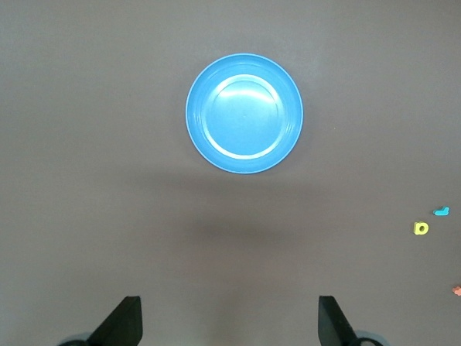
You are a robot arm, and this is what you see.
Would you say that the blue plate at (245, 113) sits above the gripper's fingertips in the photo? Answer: yes
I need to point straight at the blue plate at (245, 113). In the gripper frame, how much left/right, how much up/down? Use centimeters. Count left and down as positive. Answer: [-0.2, -16.2]
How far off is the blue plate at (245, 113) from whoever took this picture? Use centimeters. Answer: 52.2
